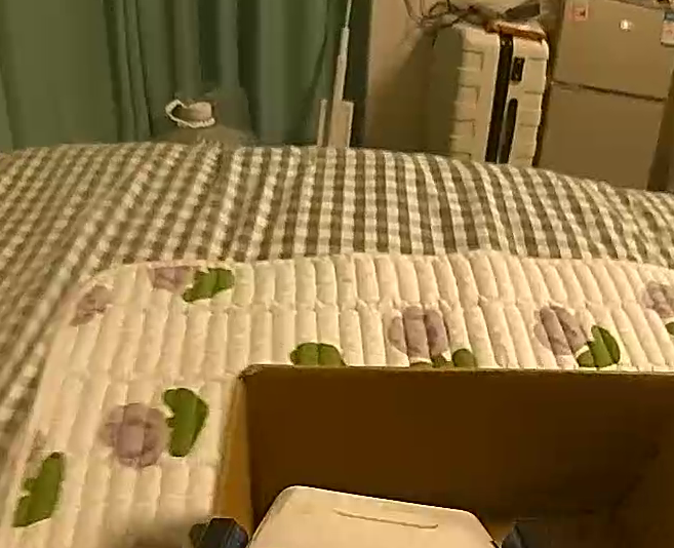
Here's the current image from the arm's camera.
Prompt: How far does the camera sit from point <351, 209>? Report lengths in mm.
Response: I'd say 547 millimeters.

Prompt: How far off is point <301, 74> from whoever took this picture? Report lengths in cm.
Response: 224.7 centimeters, roughly.

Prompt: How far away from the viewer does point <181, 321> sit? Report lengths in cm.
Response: 42.7 centimeters.

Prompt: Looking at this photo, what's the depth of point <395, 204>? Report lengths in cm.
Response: Depth: 55.3 centimeters.

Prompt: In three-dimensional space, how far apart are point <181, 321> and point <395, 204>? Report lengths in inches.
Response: About 8.8 inches apart.

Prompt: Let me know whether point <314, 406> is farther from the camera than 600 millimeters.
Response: No

